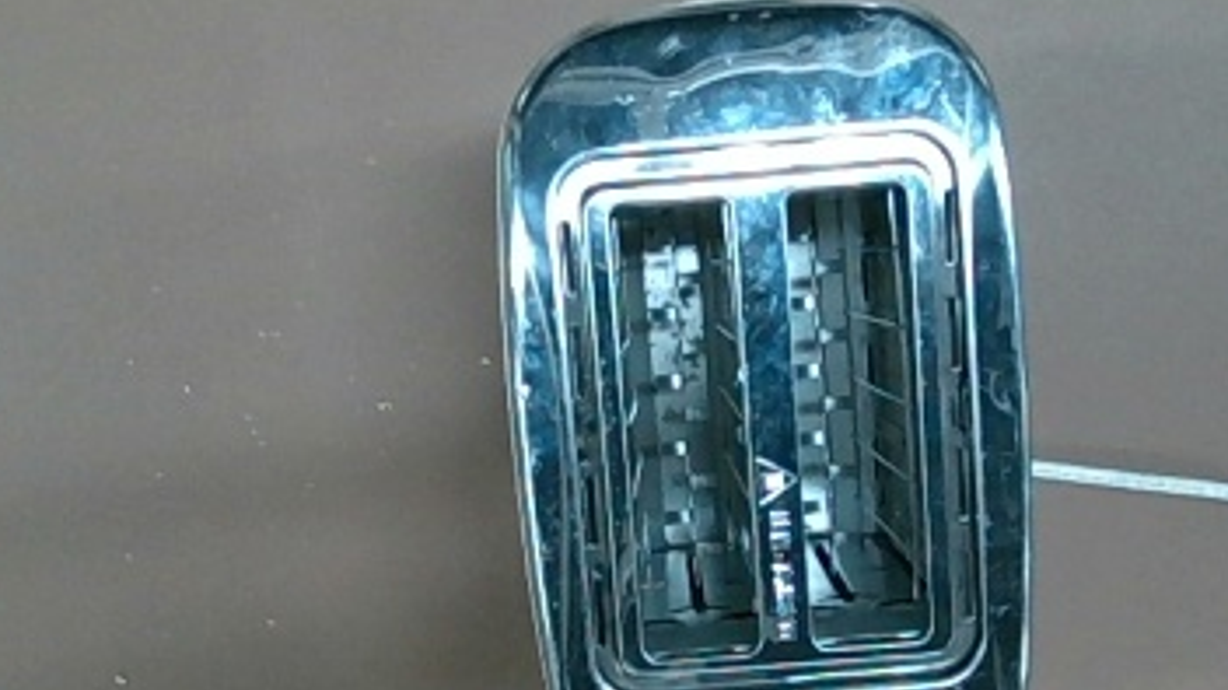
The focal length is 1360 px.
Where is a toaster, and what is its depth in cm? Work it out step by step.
Location: (771, 408)
Endpoints: (514, 434), (1026, 383)
Span in pixels = sqrt((1026 - 514)**2 + (434 - 383)**2) = 515 px
Real span ~ 15.6 cm
Depth = focal length * real span / span in pixels = 1360 * 15.6 / 515 = 41.2 cm
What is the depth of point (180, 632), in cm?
60.1
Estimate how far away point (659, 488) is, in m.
0.511
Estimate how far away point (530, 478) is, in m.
0.412
